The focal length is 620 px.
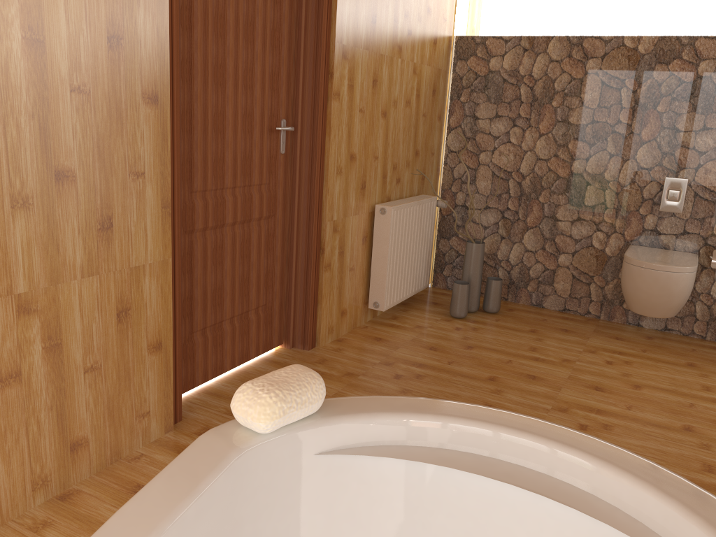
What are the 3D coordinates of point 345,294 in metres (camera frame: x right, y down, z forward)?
(-0.07, 0.14, 3.34)

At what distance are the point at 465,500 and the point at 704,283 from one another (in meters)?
3.18

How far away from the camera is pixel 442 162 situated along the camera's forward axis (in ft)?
13.9

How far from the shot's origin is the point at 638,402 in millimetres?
2791

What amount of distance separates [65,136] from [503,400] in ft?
6.57

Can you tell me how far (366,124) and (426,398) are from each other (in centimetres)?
233

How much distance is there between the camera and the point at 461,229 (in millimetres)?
4272

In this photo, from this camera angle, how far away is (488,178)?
4.12m

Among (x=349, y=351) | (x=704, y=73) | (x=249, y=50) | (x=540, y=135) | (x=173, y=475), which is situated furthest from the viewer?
(x=540, y=135)

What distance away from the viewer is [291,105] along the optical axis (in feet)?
9.44

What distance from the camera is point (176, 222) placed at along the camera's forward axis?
217 cm

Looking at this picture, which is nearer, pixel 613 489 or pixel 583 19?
pixel 613 489

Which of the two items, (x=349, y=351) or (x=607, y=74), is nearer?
(x=349, y=351)

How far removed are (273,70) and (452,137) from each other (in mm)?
1773

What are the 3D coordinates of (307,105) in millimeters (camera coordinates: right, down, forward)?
(-235, -757, 2877)

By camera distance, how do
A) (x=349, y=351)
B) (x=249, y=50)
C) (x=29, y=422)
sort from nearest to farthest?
(x=29, y=422)
(x=249, y=50)
(x=349, y=351)

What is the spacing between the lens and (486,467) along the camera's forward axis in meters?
1.01

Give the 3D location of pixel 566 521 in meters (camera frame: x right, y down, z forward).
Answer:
(0.33, 0.40, 0.98)

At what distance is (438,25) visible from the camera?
383 centimetres

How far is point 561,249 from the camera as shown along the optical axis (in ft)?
13.0

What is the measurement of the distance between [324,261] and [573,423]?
53.5 inches

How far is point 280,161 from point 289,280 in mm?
585

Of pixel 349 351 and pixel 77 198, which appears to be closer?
pixel 77 198
